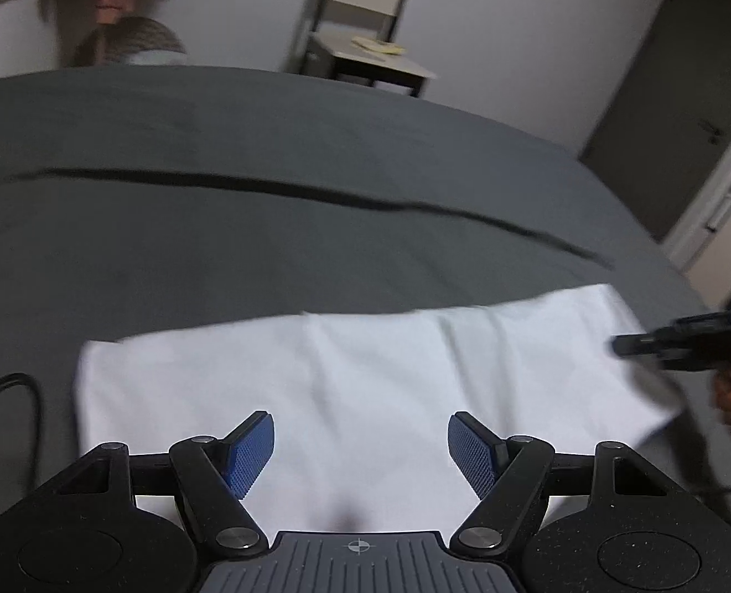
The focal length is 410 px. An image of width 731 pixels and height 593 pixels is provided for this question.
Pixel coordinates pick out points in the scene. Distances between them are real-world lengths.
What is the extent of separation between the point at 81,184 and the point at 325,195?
0.217 metres

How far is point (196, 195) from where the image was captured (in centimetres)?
30.7

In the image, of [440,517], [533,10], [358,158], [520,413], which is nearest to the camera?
[440,517]

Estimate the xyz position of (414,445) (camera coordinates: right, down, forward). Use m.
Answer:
(0.026, 0.079, 0.210)

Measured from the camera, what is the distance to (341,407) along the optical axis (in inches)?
8.36

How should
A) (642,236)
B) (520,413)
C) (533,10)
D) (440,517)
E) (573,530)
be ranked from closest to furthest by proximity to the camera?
(573,530)
(440,517)
(520,413)
(642,236)
(533,10)

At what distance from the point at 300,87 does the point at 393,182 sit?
274 millimetres

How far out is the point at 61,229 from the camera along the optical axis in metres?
0.235

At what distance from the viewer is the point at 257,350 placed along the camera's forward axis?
0.718ft

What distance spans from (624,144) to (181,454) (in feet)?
9.589

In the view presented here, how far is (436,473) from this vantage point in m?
0.202

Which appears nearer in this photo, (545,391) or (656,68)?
(545,391)

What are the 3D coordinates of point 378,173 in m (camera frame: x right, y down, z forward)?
(0.014, -0.132, 0.428)

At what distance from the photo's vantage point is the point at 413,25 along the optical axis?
164.4 centimetres

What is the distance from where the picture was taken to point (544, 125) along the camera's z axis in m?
2.270

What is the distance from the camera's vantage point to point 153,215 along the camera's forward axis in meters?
0.276

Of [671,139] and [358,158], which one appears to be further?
[671,139]

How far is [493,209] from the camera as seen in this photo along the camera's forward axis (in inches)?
18.50

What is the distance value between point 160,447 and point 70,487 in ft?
0.356

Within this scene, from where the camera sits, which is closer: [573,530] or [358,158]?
[573,530]

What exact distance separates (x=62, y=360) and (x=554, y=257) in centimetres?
47.8

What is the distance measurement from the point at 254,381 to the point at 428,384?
10.4cm

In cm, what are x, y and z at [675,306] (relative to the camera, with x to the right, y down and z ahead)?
(51.3, 0.8, 53.9)
